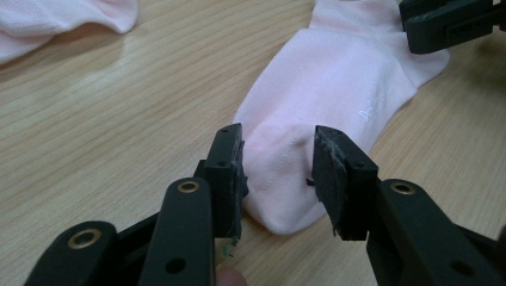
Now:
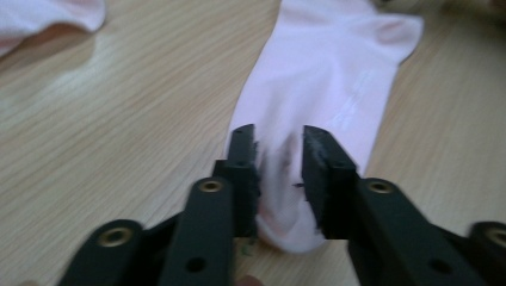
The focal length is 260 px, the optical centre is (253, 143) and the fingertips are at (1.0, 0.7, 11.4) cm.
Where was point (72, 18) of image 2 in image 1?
[104, 18]
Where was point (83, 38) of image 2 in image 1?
[112, 38]
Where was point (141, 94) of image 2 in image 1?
[164, 103]
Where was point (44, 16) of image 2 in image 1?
[77, 14]
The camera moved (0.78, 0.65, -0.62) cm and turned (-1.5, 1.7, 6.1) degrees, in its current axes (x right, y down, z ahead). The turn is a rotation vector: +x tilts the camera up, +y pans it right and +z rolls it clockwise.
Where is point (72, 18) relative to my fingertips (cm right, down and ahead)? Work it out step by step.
Match in image 1: (104, 18)
Lens distortion: small
Corrected for the turn = (104, 18) rotated by (1.5, -1.7, -6.1) degrees = (78, 25)
Shift in y = 25 - 18 = 7 px, too small to triangulate
Depth ≈ 13.6 cm
Right of the camera = (x - centre x) × depth / focal length = (72 - 253) × 13.6 / 260 = -9.5 cm
Down from the camera = (y - centre y) × depth / focal length = (18 - 143) × 13.6 / 260 = -6.5 cm
Offset = (right, down, depth) - fingertips = (-9.5, -6.5, 13.6) - (1.0, 0.7, 11.4) = (-10.5, -7.2, 2.2) cm
Between the fingers? no
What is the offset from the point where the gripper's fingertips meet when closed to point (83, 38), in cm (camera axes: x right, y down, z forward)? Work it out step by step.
Match in image 1: (112, 38)
Lens distortion: small
Corrected for the turn = (112, 38) rotated by (1.5, -1.7, -6.1) degrees = (89, 45)
Shift in y = 45 - 38 = 7 px, too small to triangulate
Depth ≈ 14.2 cm
Right of the camera = (x - centre x) × depth / focal length = (83 - 253) × 14.2 / 260 = -9.3 cm
Down from the camera = (y - centre y) × depth / focal length = (38 - 143) × 14.2 / 260 = -5.7 cm
Offset = (right, down, depth) - fingertips = (-9.3, -5.7, 14.2) - (1.0, 0.7, 11.4) = (-10.3, -6.4, 2.8) cm
Between the fingers? no
